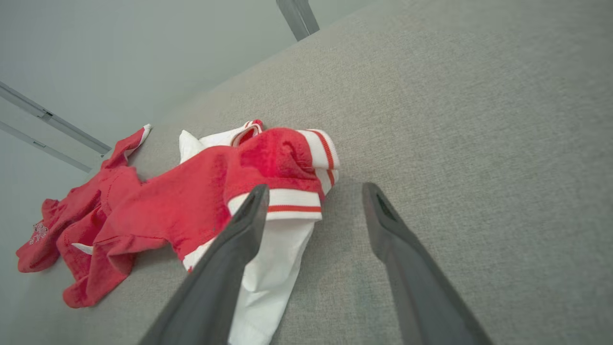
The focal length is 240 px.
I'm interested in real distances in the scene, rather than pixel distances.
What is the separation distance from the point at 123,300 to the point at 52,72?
0.93 m

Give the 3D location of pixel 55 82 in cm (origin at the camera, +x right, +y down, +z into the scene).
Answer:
(-87.4, -31.4, 77.6)

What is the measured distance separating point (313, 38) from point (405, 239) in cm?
39.7

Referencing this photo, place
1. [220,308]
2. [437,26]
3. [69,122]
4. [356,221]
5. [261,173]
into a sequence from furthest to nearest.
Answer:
[69,122]
[437,26]
[356,221]
[261,173]
[220,308]

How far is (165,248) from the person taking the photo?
0.887 ft

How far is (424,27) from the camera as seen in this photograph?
267 millimetres

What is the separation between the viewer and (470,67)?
0.680 feet

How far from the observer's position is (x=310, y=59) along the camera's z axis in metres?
0.34

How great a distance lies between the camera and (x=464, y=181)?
16.4 cm

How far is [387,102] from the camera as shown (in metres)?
0.23

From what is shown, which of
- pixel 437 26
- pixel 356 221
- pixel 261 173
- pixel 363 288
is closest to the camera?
pixel 261 173

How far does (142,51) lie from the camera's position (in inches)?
27.84

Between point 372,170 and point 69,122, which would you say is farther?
point 69,122

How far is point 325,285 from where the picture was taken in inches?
6.95

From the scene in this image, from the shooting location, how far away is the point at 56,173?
85.7 cm

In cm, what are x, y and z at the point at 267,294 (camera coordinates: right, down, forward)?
(-2.9, 9.3, 17.9)

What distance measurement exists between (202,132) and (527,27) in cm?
40.7

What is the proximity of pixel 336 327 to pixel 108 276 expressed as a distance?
0.29 m

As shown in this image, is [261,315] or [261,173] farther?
[261,315]

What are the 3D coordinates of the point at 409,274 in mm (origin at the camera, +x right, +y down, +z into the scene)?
(29, 29, 66)

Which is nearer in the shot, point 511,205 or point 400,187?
point 511,205

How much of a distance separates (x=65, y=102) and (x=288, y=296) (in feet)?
3.83

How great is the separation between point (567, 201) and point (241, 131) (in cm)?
28.9
